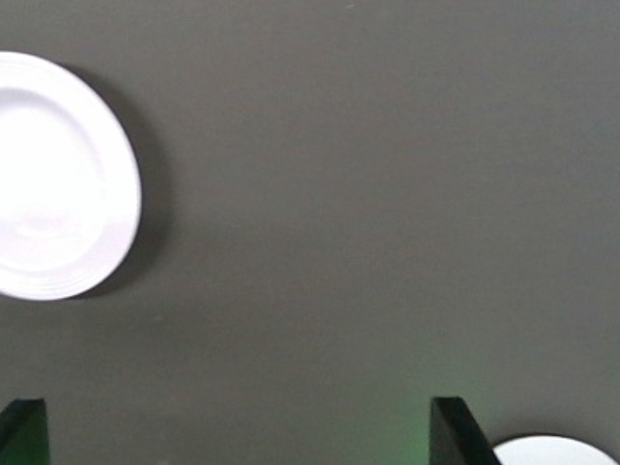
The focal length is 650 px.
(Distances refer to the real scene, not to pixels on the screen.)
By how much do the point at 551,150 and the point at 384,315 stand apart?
0.625ft

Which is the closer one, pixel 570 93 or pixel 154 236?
pixel 570 93

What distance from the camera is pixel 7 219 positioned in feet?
1.87

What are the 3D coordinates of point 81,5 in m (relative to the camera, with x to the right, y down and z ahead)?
(-0.185, -0.184, 0.508)

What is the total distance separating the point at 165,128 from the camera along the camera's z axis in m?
0.54

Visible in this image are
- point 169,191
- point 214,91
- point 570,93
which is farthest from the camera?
point 169,191

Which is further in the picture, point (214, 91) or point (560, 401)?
point (560, 401)

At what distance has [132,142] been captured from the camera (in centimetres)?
54.3

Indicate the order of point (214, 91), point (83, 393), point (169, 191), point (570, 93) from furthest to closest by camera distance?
1. point (83, 393)
2. point (169, 191)
3. point (214, 91)
4. point (570, 93)

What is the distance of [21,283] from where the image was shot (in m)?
0.57

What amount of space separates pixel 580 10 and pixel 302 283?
30.2 cm

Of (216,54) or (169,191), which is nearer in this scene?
(216,54)

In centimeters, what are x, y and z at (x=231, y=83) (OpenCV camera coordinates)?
(-6.3, -12.0, 51.4)

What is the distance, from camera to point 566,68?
1.570 feet

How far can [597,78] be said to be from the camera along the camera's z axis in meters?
0.48

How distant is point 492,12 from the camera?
47.1 centimetres

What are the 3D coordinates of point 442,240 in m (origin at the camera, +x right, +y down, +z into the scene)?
(0.106, 0.005, 0.538)

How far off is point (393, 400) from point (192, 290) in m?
0.20

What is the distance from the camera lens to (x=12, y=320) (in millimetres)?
625

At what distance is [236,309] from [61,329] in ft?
0.58

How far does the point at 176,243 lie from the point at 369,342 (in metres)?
0.19

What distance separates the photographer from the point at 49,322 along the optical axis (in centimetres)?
61.9

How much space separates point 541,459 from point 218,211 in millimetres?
342
